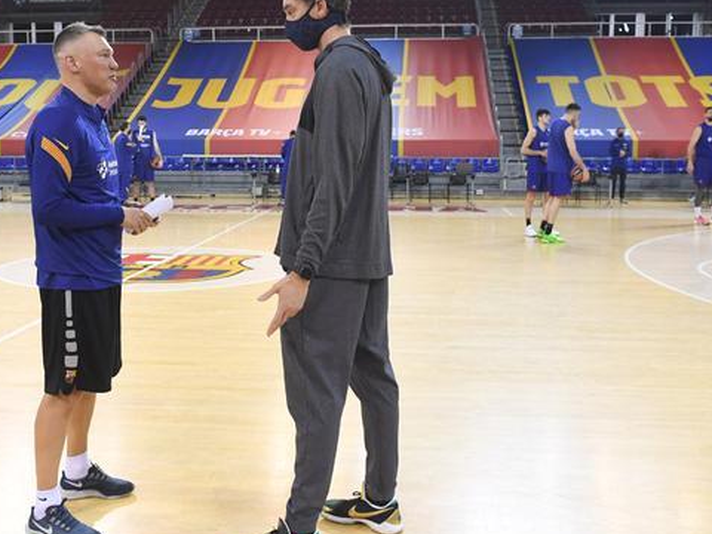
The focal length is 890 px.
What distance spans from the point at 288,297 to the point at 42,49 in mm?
22876

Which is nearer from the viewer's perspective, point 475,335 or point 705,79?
point 475,335

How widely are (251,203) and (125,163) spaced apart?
298 centimetres

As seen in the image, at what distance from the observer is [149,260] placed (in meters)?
9.12

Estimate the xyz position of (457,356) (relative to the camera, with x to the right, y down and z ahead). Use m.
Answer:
(0.60, 0.53, 5.22)

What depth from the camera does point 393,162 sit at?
1831cm

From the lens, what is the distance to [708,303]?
270 inches

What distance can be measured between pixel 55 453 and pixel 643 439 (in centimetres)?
238

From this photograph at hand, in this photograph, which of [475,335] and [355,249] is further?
[475,335]

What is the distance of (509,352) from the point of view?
17.5 feet

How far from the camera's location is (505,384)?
4634mm

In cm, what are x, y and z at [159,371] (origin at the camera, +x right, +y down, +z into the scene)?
(-107, 57, 484)

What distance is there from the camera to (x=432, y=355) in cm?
525

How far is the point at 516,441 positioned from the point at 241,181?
16.0 metres

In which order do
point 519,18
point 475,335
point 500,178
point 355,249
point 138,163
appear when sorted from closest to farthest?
point 355,249 < point 475,335 < point 138,163 < point 500,178 < point 519,18

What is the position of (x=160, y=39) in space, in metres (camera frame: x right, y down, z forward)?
(-5.37, -6.26, 24.33)

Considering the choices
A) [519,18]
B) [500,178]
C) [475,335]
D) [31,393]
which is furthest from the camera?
[519,18]

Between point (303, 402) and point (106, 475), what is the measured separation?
1044mm

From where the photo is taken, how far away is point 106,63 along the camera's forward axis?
287 centimetres

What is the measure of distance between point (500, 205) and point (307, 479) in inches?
562

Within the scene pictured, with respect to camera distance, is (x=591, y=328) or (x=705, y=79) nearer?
(x=591, y=328)

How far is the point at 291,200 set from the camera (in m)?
2.54

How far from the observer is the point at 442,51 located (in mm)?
21954
